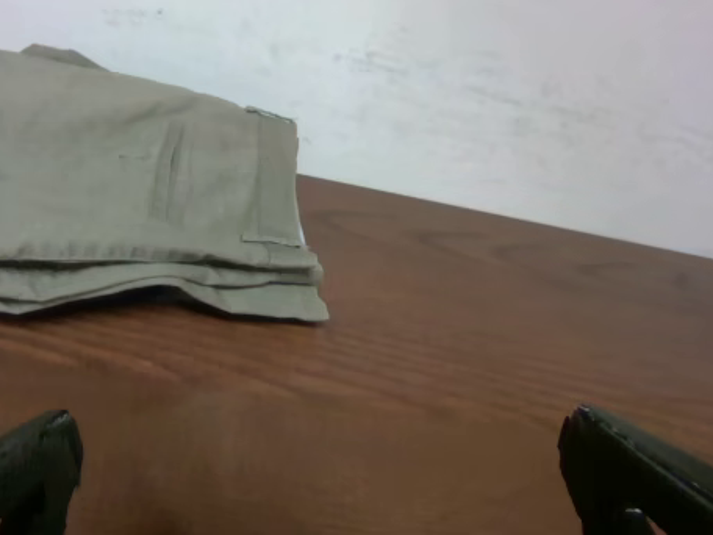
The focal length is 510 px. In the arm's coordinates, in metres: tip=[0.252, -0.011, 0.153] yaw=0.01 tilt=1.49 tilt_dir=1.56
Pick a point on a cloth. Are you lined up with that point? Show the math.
Cloth: pixel (102, 185)
Spot straight below the gripper: below the picture
Offset right in the picture ≈ -0.134 m
Offset up in the picture ≈ 0.263 m
Picture right, in the arm's axes = (cos(yaw), sin(yaw)) = (cos(0.01), sin(0.01)) = (1.000, 0.010)
Picture up, in the arm's axes = (-sin(yaw), cos(yaw)) = (-0.010, 1.000)
Move = offset right × picture right + offset up × picture up = -0.134 × (1.000, 0.010) + 0.263 × (-0.010, 1.000) = (-0.137, 0.262) m
Goal = tip + move = (0.252, -0.011) + (-0.137, 0.262) = (0.115, 0.251) m
Distance to move = √((-0.137)² + 0.262²) = 0.296 m
Lined up (within 0.02 m)? 0.296 ≥ 0.02, so no
